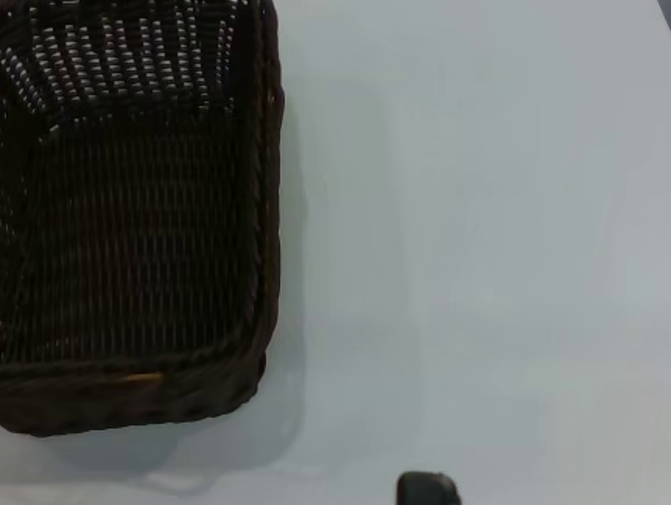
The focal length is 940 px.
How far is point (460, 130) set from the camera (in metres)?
0.693

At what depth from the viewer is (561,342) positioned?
59.3 cm

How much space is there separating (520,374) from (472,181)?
15.2cm

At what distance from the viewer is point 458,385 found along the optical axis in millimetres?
576

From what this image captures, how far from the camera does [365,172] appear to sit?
2.198 feet

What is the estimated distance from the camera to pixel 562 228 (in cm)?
64.3

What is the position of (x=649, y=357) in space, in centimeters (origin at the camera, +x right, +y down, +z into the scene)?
(19.3, 6.5, 58.7)

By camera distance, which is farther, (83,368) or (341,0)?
(341,0)

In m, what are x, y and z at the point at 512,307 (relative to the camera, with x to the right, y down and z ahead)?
(0.113, 0.035, 0.608)

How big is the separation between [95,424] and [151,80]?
10.56 inches

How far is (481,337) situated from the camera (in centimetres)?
59.5

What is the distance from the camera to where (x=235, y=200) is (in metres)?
0.650

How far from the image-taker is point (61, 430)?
1.805 ft

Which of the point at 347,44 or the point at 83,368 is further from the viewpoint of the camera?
the point at 347,44

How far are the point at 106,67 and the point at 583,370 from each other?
389 mm

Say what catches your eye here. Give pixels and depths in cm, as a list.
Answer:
- black basket (86,209): 64.4 cm

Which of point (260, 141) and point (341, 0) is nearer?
point (260, 141)

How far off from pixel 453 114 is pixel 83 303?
299 mm
